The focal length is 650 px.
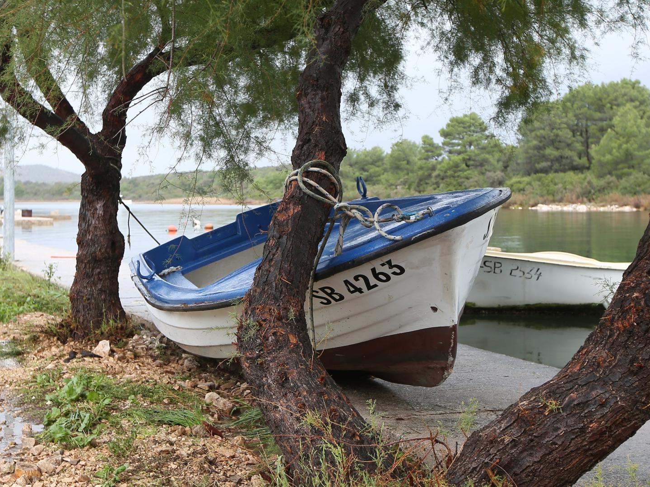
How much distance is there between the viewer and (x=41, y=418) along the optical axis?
3727 millimetres

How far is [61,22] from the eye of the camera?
11.5 ft

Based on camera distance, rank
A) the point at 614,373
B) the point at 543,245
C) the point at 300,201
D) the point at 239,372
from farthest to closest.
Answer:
the point at 543,245
the point at 239,372
the point at 300,201
the point at 614,373

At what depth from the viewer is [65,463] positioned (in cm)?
304

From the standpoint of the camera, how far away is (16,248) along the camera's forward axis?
16987mm

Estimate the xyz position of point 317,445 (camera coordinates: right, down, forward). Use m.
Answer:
(-0.03, 0.84, 2.68)

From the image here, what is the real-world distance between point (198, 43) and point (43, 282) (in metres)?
5.94

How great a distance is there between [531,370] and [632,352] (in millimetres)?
3984

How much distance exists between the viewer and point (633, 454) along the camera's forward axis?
146 inches

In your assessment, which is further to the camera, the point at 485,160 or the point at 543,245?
the point at 485,160

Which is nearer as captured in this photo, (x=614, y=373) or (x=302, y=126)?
(x=614, y=373)

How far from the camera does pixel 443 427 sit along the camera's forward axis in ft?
12.9

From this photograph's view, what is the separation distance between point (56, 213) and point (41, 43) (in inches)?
1878

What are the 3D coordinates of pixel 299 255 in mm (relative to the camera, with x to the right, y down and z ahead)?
(-131, 62, 3258)

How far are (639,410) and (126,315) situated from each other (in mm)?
4560

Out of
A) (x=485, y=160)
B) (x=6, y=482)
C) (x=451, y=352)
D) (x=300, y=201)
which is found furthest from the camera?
(x=485, y=160)

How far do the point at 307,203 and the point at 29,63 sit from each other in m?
1.92

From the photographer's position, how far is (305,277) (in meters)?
3.29

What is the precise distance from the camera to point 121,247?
18.3 feet

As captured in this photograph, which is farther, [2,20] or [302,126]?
[2,20]

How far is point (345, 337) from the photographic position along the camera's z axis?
172 inches

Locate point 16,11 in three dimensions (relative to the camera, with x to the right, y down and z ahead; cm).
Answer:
(-168, -127, 354)

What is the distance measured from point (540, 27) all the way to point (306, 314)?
9.06 ft
